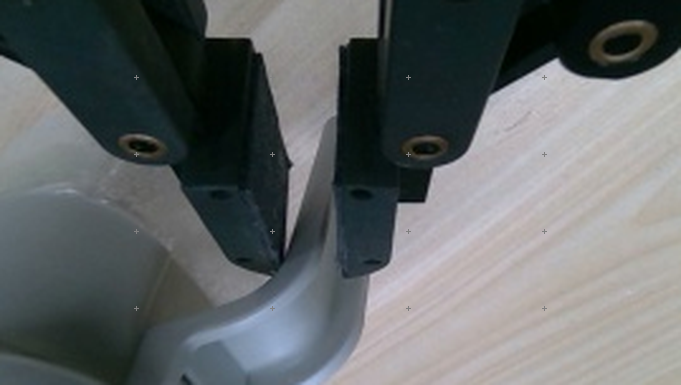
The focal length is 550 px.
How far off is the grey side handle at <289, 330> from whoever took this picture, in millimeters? 115 millimetres
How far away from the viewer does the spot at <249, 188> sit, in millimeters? 83 millimetres
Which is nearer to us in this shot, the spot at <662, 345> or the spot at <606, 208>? The spot at <606, 208>
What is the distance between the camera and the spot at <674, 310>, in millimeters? 206 millimetres
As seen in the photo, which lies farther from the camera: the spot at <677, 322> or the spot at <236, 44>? The spot at <677, 322>
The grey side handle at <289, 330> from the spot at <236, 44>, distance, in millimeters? 59 millimetres
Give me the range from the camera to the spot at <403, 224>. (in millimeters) 189 millimetres
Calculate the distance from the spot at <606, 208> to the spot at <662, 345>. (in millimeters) 77 millimetres
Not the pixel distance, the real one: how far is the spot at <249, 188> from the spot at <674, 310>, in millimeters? 193 millimetres
